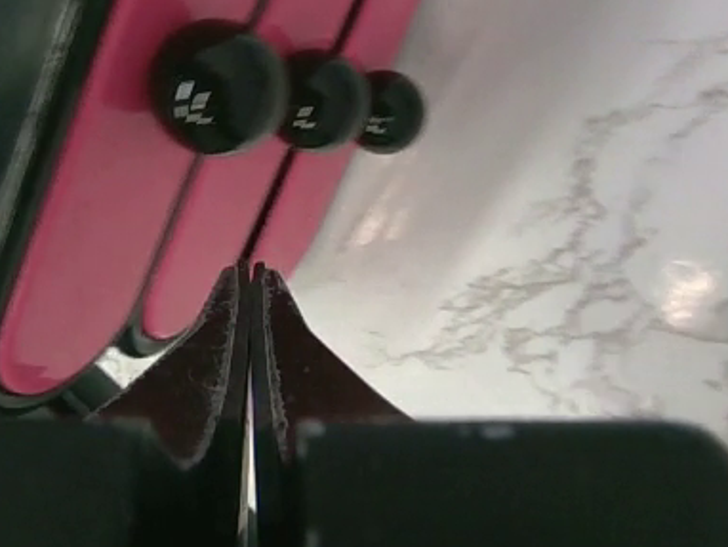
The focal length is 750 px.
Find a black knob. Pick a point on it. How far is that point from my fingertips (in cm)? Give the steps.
Where the fingertips would meet: pixel (251, 285), depth ≈ 14.9 cm
Black knob: pixel (216, 79), depth ≈ 15.8 cm
Forward = object depth - fingertip depth = 15.8 - 14.9 = 0.9 cm
Right of the fingertips ≈ -0.8 cm
Down from the fingertips ≈ -4.2 cm
Distance = √(forward² + right² + down²) = √(0.9² + (-0.8)² + (-4.2)²) = 4.4 cm
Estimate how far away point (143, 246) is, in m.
0.196
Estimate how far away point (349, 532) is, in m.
0.032
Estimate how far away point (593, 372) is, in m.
0.275
